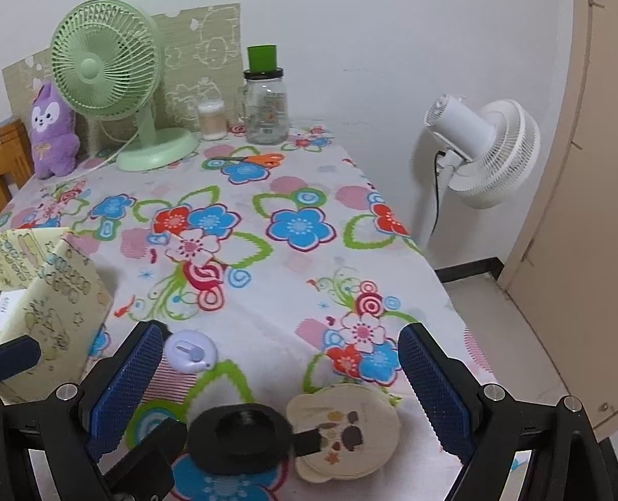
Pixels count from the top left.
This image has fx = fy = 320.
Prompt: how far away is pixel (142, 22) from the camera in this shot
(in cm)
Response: Roughly 31.3 centimetres

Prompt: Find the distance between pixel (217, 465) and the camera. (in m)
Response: Roughly 0.170 metres

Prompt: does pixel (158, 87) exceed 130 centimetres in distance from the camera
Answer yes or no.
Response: No

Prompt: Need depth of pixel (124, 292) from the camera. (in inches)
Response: Roughly 11.2 inches

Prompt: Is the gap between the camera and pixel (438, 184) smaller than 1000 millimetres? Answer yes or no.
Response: Yes

